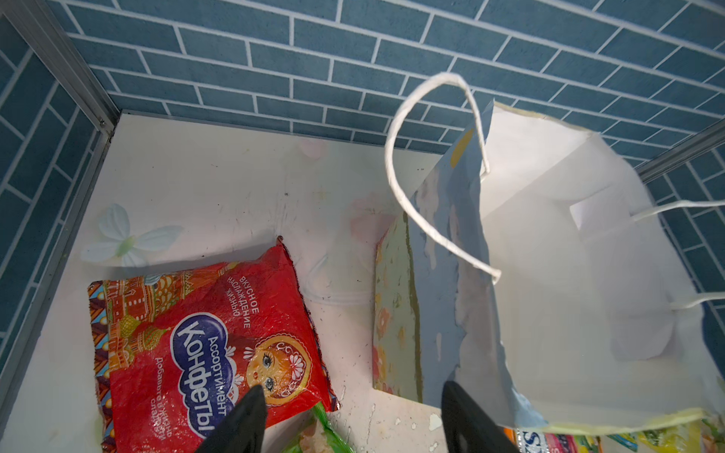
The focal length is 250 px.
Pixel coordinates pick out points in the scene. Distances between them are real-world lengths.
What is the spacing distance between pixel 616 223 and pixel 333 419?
1.157 feet

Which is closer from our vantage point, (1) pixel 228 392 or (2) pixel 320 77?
(1) pixel 228 392

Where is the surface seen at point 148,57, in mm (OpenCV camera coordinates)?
(-305, -260, 378)

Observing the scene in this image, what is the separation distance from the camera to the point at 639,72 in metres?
0.424

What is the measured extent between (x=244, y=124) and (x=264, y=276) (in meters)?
0.324

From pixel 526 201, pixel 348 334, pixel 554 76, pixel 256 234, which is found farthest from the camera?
pixel 554 76

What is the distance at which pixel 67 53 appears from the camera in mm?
352

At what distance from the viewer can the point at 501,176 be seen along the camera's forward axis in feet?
0.823

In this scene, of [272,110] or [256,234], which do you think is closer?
[256,234]

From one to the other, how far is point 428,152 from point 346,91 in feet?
0.758

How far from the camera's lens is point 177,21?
34.2 cm

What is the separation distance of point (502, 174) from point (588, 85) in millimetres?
378

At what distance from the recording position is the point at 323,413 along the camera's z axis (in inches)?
12.25

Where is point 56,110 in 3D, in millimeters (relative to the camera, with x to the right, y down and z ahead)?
(-430, -181, 367)

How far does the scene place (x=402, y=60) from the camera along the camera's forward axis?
15.54 inches

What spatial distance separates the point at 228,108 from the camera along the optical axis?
459 millimetres

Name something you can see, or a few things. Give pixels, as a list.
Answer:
- cord handle [389,157]

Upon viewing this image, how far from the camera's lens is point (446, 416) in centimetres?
8.7
